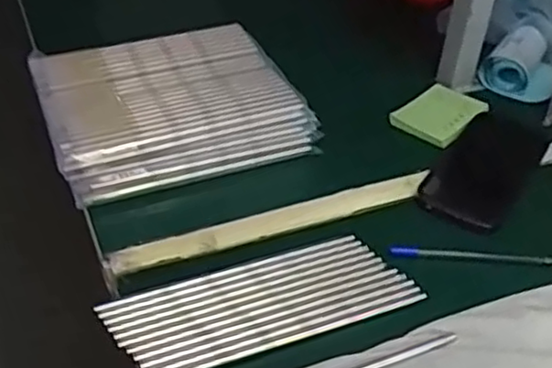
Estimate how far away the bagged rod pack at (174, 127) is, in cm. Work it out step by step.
Edge pixels: (54, 153), (302, 94)
Real size ≈ 26.3 cm
Apparent size = sqrt((302 - 54)^2 + (153 - 94)^2) = 255 px
Focal length ≈ 690 px
Depth = focal length * real size / apparent size = 690 * 26.3 / 255 = 71.2 cm
